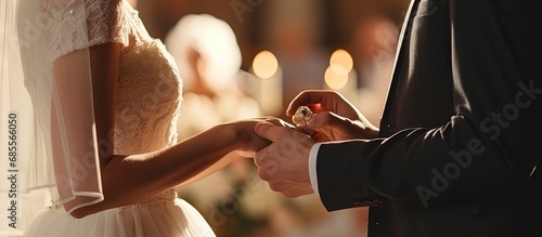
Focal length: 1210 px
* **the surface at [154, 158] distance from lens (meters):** 2.13
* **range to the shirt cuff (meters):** 1.86
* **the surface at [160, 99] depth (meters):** 2.30
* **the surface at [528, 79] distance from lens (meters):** 1.71
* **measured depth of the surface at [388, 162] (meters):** 1.79
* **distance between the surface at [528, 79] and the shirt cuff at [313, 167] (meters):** 0.36
